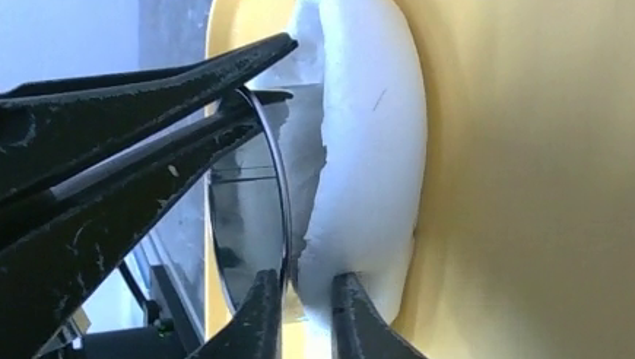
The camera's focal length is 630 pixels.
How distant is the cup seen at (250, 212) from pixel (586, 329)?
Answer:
about 10.2 cm
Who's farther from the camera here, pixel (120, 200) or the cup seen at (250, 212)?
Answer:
the cup seen at (250, 212)
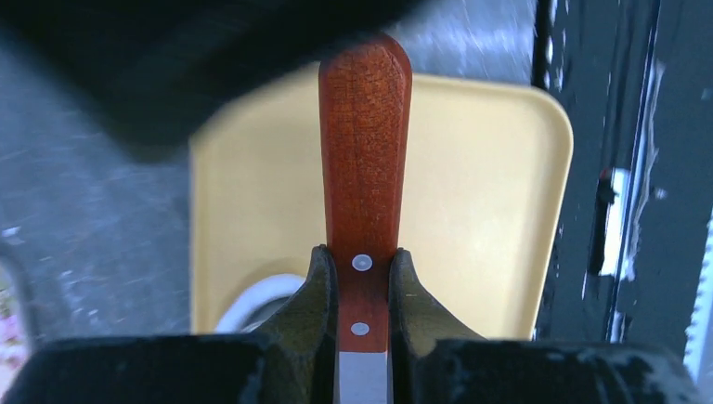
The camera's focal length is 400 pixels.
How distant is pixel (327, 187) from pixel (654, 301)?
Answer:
about 26.0 cm
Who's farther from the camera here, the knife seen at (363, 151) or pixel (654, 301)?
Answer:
pixel (654, 301)
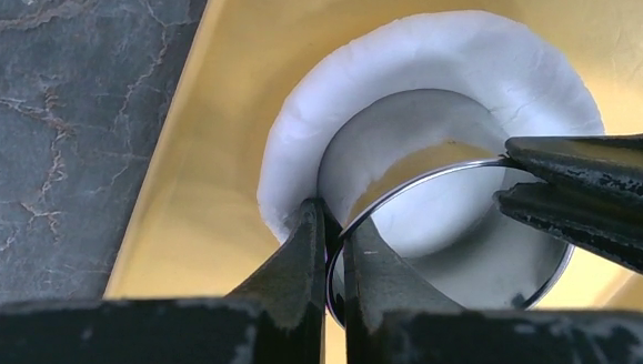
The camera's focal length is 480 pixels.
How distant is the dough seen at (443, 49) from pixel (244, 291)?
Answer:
about 7.8 cm
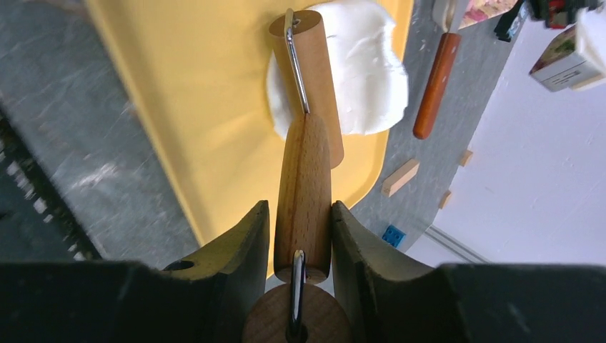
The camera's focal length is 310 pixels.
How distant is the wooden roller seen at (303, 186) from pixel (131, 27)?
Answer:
about 9.8 cm
